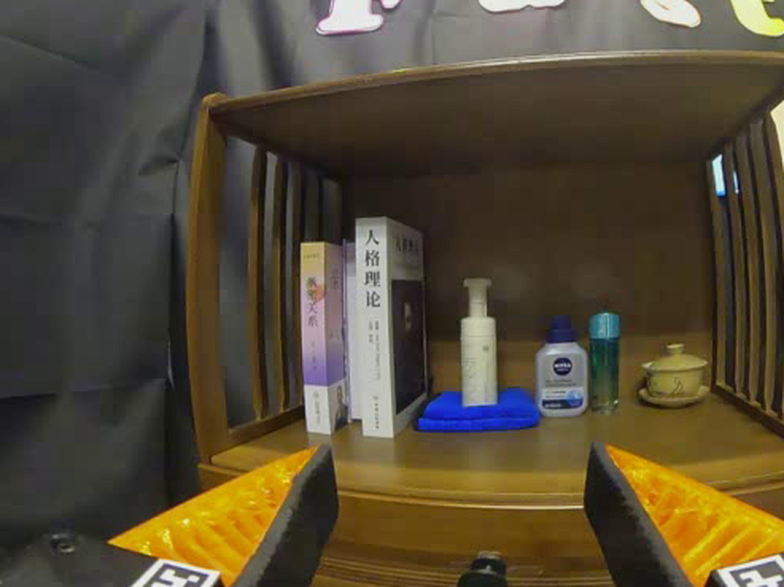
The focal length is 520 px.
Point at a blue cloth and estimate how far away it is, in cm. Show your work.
Position in the image: (516, 414)
Edge pixels: (423, 412), (537, 406)
Span in pixels = √((537 - 423)² + (412 - 406)²) = 114 px
Real span ≈ 12.6 cm
Distance = focal length × real span / span in pixels = 520 × 12.6 / 114 = 57.5 cm
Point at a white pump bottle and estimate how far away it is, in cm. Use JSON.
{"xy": [474, 331], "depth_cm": 60.7}
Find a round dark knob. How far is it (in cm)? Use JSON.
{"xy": [481, 586], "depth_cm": 30.1}
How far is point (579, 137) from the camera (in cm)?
57.1
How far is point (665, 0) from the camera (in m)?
1.293
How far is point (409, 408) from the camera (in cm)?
56.8
